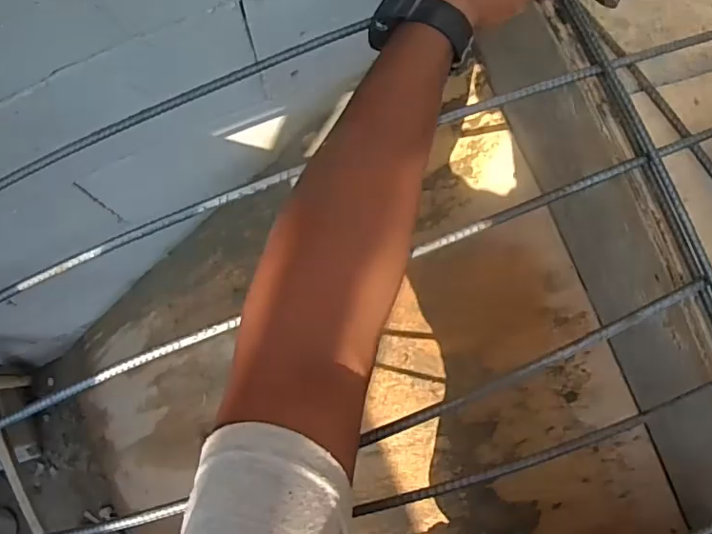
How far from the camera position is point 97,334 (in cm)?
124.2

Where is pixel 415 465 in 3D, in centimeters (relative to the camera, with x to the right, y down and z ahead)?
(6.7, 25.4, 71.9)

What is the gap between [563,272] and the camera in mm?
577

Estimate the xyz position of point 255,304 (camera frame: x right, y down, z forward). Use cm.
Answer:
(-5.7, 2.1, 32.7)

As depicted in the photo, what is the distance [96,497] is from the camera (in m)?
1.33

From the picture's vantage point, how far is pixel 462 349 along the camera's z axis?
2.185 ft

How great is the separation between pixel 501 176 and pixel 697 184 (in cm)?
24.2

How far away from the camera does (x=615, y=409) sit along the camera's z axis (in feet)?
1.86

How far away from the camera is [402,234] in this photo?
34.8cm

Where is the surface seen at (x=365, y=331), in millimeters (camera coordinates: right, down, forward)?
(5, 37, 339)

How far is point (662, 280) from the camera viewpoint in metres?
0.42

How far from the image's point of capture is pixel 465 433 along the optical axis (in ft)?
2.23

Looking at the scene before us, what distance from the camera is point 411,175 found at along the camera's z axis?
1.138ft
